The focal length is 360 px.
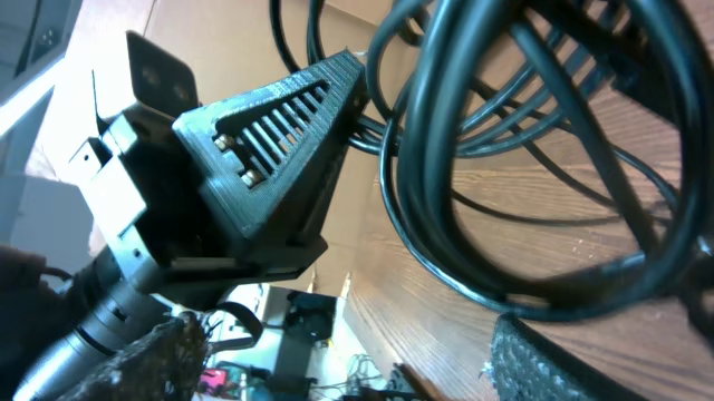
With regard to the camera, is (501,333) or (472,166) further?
(472,166)

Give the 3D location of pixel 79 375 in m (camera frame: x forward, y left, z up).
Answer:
(0.148, 0.113, -0.073)

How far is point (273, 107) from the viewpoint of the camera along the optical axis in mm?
146

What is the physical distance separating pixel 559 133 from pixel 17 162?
120.22 inches

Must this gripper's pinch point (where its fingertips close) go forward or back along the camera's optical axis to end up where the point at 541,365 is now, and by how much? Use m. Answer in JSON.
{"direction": "back", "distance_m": 0.024}

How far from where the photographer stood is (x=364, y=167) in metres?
1.028

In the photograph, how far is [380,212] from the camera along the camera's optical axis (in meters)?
0.925

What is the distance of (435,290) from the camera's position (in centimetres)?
61.6

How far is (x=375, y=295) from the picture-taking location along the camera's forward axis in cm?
84.1

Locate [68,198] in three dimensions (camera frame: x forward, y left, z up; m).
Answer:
(2.350, 1.869, -0.003)

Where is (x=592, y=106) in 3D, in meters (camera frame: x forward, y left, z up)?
(0.402, -0.267, 0.103)

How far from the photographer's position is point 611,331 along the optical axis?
1.079 feet

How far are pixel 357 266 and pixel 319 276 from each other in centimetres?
11.2

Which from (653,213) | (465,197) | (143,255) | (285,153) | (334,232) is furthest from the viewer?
(334,232)

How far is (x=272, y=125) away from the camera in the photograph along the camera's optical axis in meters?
0.145

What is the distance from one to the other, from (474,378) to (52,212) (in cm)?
281.8

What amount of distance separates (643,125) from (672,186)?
69mm

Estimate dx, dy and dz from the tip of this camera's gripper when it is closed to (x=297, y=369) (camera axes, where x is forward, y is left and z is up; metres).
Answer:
(3.515, 0.567, -1.676)

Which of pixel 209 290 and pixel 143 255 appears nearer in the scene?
pixel 143 255

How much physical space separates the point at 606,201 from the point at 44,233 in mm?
2999

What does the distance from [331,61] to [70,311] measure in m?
0.149

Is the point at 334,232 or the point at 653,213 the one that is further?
the point at 334,232

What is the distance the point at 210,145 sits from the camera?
5.52 inches

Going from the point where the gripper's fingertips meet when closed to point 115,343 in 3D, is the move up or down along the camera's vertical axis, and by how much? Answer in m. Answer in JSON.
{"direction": "down", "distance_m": 0.024}

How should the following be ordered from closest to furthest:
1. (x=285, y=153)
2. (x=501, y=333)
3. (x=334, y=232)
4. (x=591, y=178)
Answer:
1. (x=501, y=333)
2. (x=285, y=153)
3. (x=591, y=178)
4. (x=334, y=232)

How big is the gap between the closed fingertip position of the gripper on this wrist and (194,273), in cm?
6.0

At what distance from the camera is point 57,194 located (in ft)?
7.676
